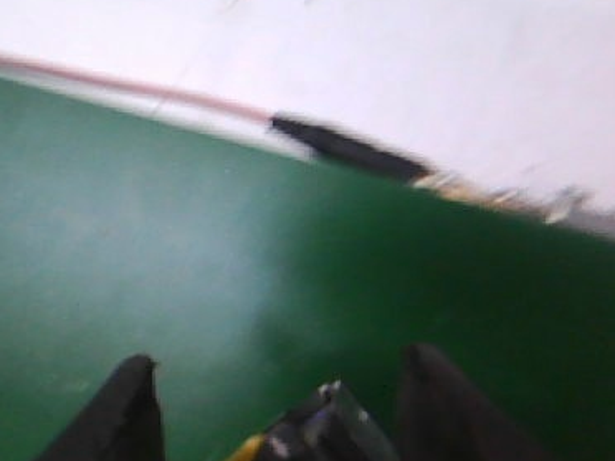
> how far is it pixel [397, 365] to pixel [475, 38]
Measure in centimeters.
12.3
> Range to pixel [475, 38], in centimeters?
26.8
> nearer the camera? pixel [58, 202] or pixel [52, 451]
pixel [52, 451]
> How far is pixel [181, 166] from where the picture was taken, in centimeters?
20.0
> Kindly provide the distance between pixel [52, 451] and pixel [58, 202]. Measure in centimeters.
12.3
